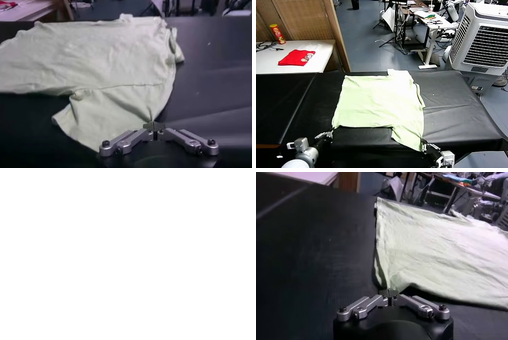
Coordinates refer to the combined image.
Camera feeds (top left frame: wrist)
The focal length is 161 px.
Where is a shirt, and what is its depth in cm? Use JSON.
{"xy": [101, 64], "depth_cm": 39.5}
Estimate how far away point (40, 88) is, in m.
0.32
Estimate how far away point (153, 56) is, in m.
0.41
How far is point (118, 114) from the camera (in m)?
0.27
